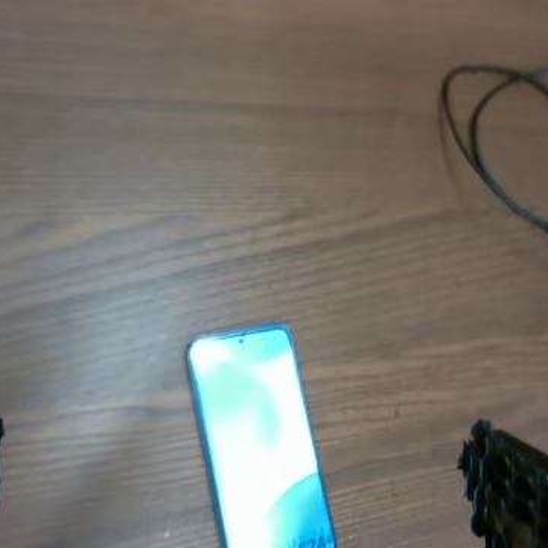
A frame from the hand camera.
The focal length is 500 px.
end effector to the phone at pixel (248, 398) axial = 19.0 centimeters
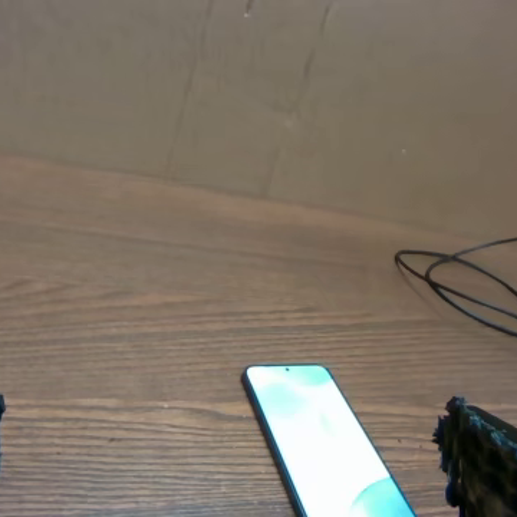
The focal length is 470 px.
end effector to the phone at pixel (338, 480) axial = 13.0 centimeters
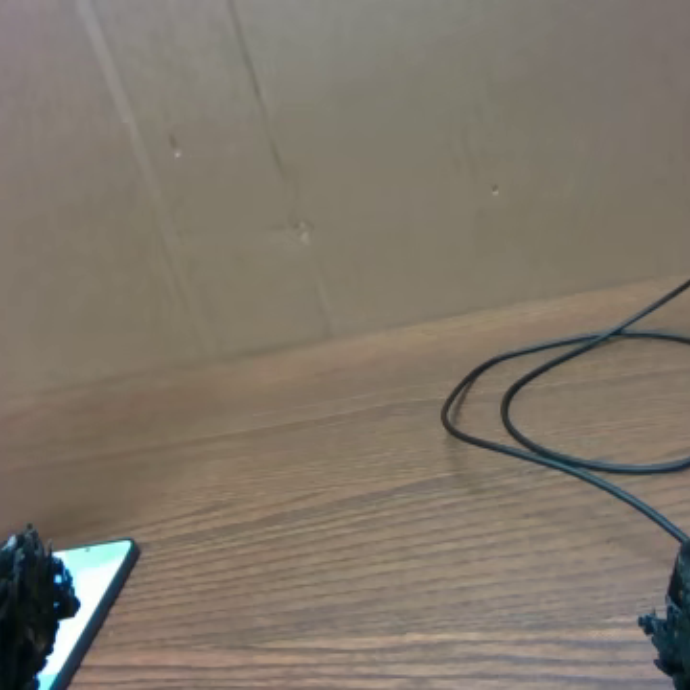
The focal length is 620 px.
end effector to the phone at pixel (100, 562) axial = 23.8 centimeters
